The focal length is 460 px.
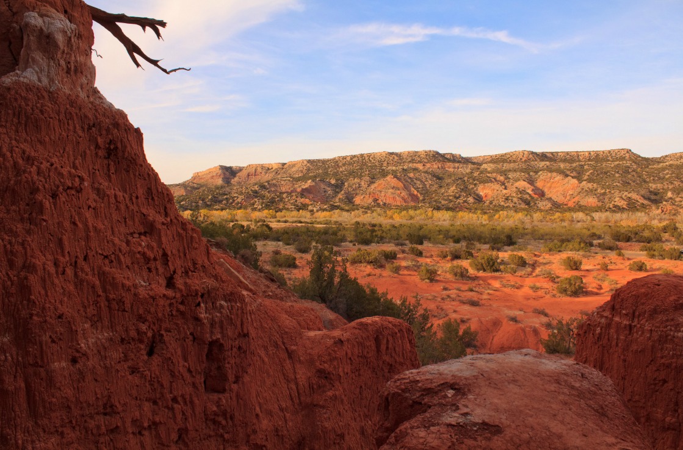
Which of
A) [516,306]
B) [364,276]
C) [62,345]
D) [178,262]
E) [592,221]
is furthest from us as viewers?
[592,221]

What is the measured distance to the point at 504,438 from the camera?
307cm

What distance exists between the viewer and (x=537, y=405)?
340 cm

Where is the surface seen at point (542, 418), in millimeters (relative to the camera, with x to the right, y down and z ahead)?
(1428, 1378, 3260)

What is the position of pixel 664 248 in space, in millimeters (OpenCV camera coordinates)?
(21137, 1538, 30000)

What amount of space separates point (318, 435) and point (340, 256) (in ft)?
79.7

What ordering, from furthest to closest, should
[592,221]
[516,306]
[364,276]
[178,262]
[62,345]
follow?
[592,221], [364,276], [516,306], [178,262], [62,345]

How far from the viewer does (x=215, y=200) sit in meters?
75.4

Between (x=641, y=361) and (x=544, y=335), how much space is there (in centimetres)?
1114

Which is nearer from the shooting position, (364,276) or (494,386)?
(494,386)

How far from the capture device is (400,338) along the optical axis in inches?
261

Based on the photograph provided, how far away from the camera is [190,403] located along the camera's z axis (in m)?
4.30

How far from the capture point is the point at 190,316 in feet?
14.8

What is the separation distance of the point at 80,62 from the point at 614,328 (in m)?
7.33

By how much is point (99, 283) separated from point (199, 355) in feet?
3.89

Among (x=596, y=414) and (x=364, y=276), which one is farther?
(x=364, y=276)

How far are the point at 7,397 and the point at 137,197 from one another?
2.05 m

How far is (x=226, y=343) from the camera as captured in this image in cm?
463

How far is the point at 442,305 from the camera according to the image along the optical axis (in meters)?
19.8

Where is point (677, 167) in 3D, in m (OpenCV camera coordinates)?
(53.07, -9.01, 72.31)

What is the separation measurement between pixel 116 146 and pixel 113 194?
1.79 ft

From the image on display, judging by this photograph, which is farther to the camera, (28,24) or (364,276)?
(364,276)

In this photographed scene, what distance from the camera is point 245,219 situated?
52625mm
